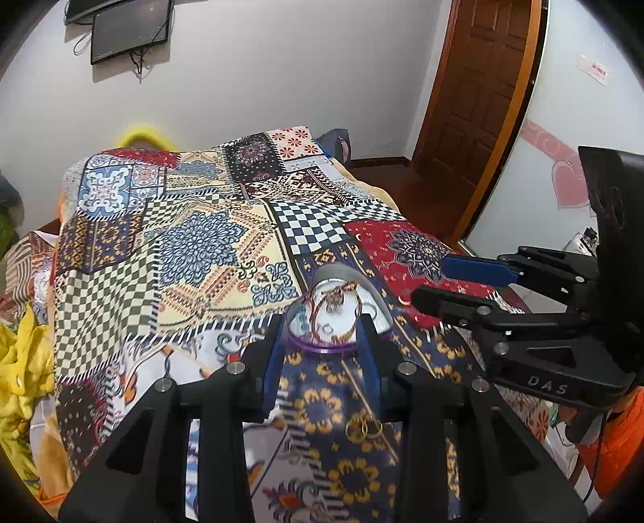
Operator: How far off is the point at (137, 328) from whoever took this picture? In inches, please.
Robot: 7.6 inches.
Operator: between the point at (247, 404) and the point at (152, 252) which is further from camera
Robot: The point at (152, 252).
Operator: distance from the heart-shaped purple-rimmed box @ (378, 302) to the wooden door @ (475, 100)? In inches, please.
Robot: 72.5 inches.
Operator: Judging from the image, how far is the point at (455, 77) from the patchwork bedspread @ (193, 250)? In inches, please.
Robot: 80.2 inches.
Operator: Which lies at the greater depth: the heart-shaped purple-rimmed box @ (378, 302) or the patchwork bedspread @ (193, 250)?
Robot: The patchwork bedspread.
Operator: Which of the point at (455, 77) and the point at (484, 424) is the camera farther from?
Robot: The point at (455, 77).
Operator: distance camera the wooden door @ (475, 100)
In inches, please.
Robot: 48.5 inches.
Operator: So how far away from us is the point at (380, 95) in this picture? In inches, please.
Robot: 57.7 inches.
